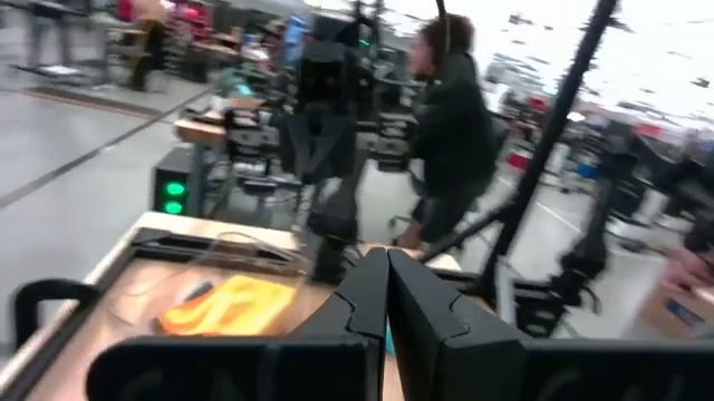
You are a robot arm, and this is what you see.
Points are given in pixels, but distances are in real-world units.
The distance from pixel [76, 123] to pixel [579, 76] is 4.44 meters.
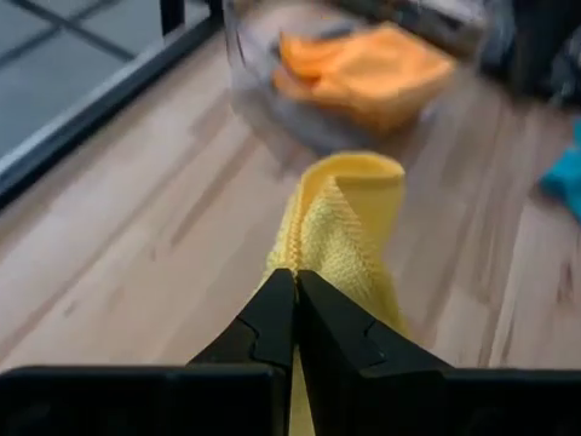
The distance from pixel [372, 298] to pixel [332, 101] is 0.29 meters.
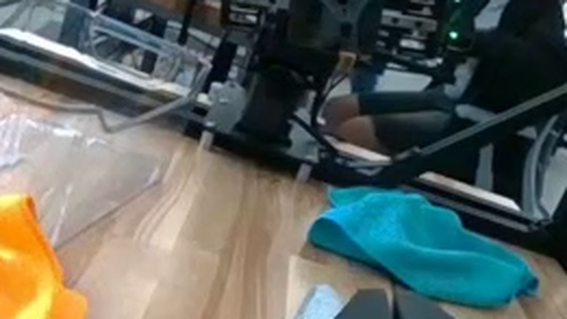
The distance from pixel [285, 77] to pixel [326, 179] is 0.12 meters.
